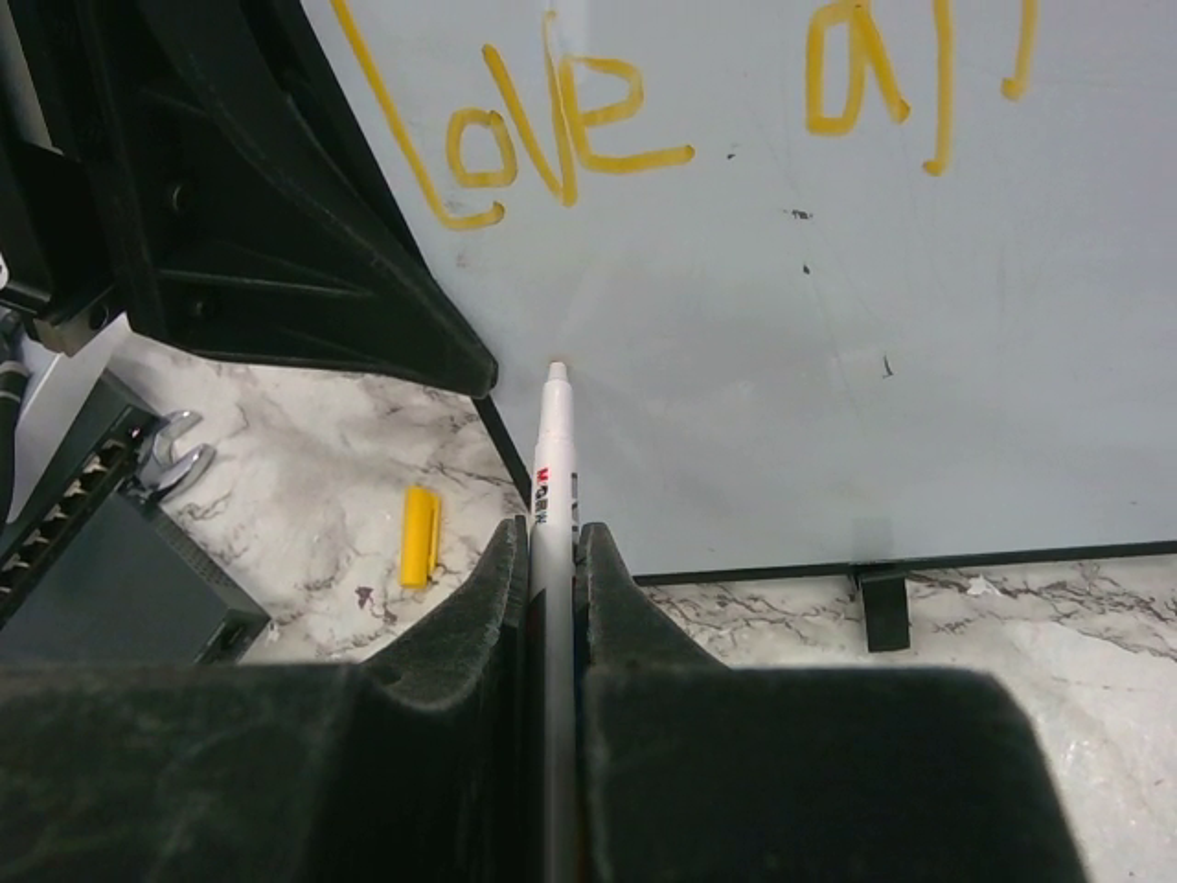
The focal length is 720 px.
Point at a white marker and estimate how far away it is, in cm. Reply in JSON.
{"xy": [554, 477], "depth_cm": 15.4}
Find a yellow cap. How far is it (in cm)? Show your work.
Position in the image: (423, 504)
Opposite edges: (417, 588), (423, 489)
Apparent size = √((423 − 417)² + (588 − 489)²) = 99 px
Physical size ≈ 4.1 cm
Distance = focal length × physical size / apparent size = 720 × 4.1 / 99 = 29.8 cm
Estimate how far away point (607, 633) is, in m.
0.091
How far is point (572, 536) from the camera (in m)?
0.146
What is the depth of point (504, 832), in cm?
8.3
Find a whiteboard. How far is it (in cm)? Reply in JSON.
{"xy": [856, 308], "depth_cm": 16.5}
